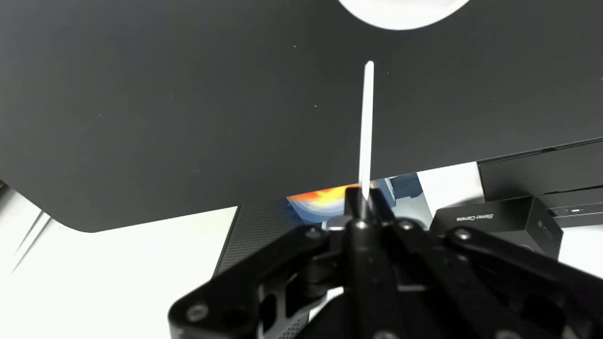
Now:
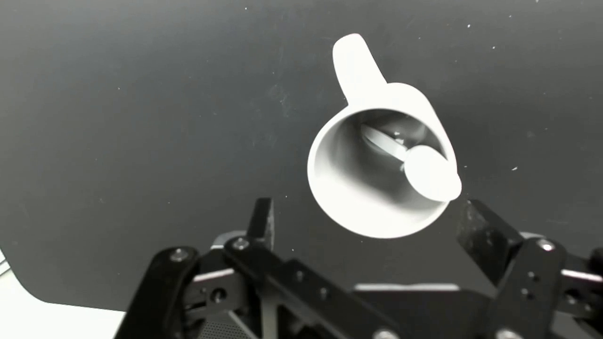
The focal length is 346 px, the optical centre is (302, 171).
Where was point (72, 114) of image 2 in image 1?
[23, 23]
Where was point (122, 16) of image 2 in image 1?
out of view
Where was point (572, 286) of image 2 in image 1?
on the gripper
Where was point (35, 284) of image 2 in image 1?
[70, 218]
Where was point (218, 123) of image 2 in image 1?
out of view
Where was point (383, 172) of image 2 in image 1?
out of view
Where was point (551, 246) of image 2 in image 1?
on the gripper
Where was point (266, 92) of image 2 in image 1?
out of view
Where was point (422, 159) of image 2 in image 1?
out of view
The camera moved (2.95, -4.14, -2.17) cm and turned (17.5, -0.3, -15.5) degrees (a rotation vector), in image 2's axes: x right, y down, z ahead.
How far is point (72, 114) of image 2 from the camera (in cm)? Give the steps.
In image 1: (23, 23)
Lens distortion: small
Corrected for the turn = (23, 23) rotated by (-17.5, 0.3, 15.5) degrees = (85, 76)
Shift in y = 76 - 114 = -38 px
Pixels from centre = 76 - 171 = -95 px
Depth = (focal length × move down - pixels from centre × move ahead) / shift = (346 × (-4.14) - (-95) × (-2.17)) / (-38) = (-1432.44 - 206.15) / (-38) = -1638.59 / (-38) = 43.1 cm
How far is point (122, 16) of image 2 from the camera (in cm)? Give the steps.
In image 1: out of view, so can't triangulate
Estimated depth ≈ 35.6 cm
